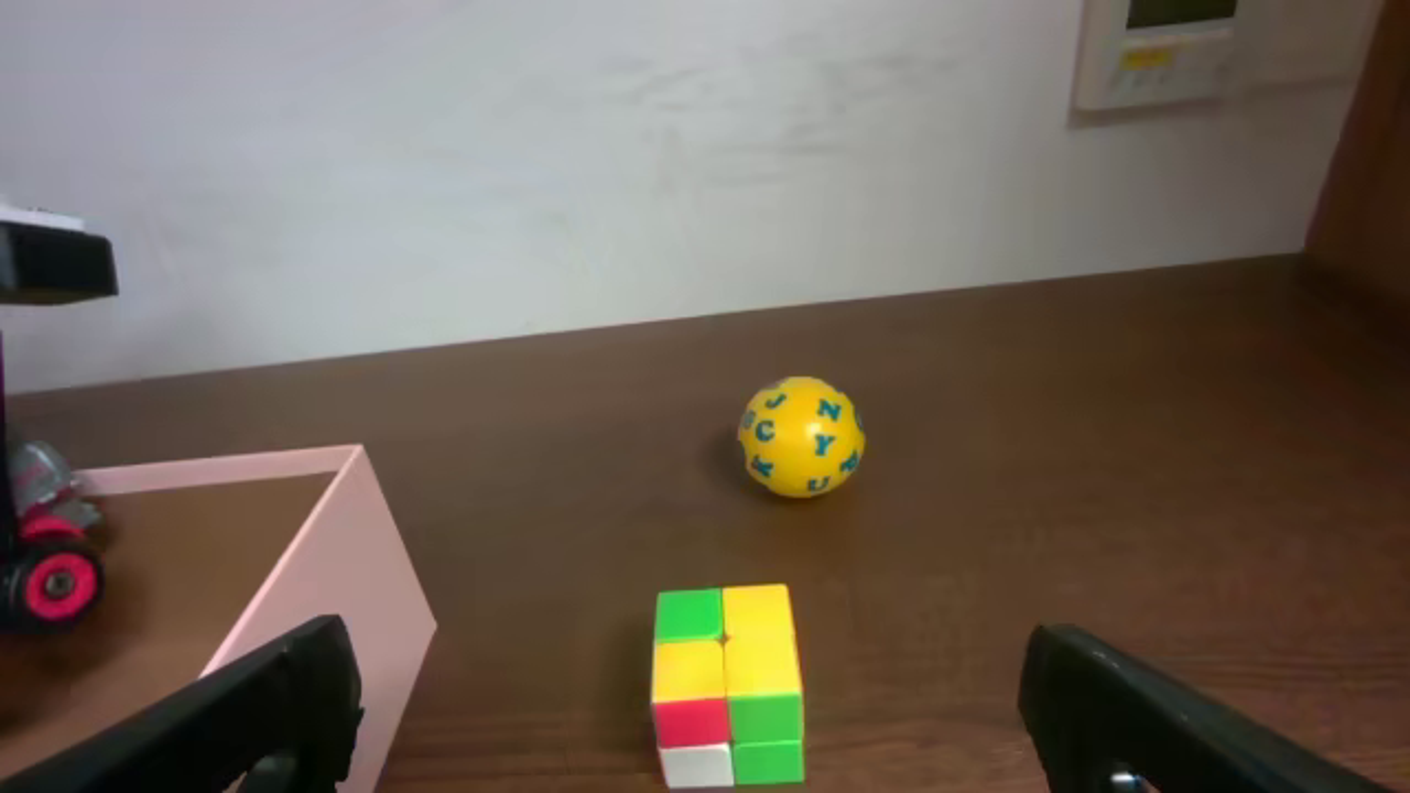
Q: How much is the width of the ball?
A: 61 mm.
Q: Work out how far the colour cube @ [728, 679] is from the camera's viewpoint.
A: 233 mm.
